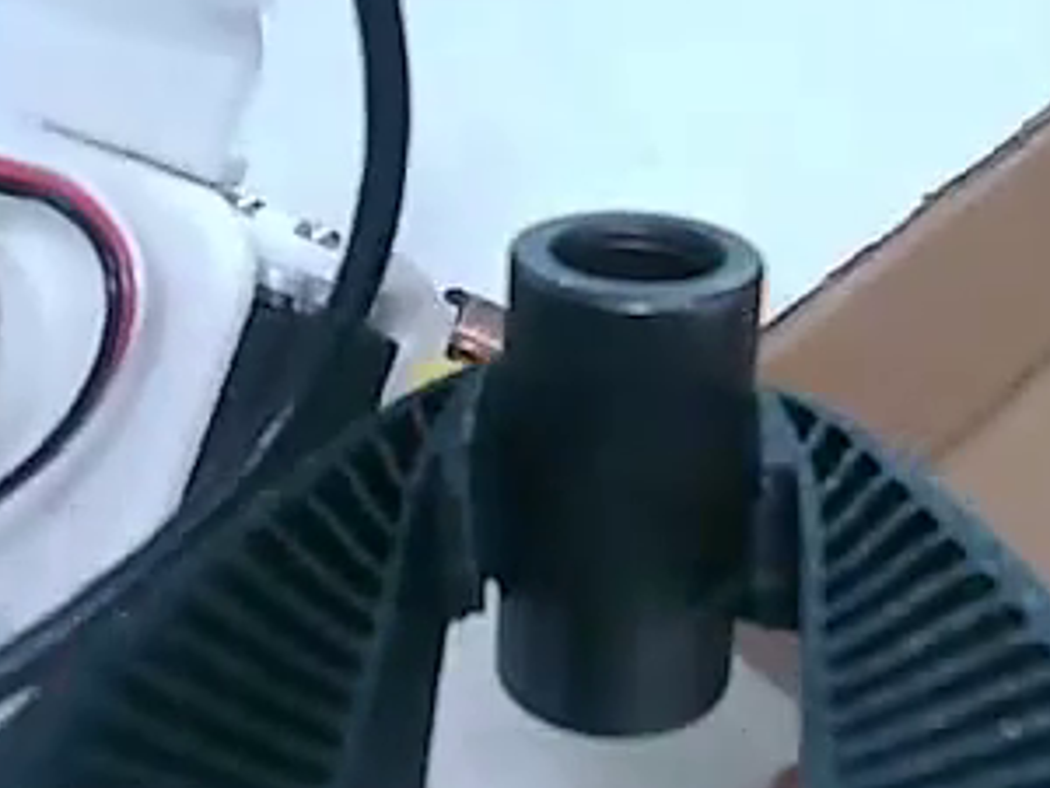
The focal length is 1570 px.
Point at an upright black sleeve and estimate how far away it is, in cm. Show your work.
Location: (631, 344)
Endpoints: (631, 211), (631, 737)
Size in pixels = 737 - 211 = 526 px
True size ≈ 3.9 cm
Depth = focal length × true size / size in pixels = 1570 × 3.9 / 526 = 11.6 cm
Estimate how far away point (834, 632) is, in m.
0.096
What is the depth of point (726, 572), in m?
0.116
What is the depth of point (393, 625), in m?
0.099
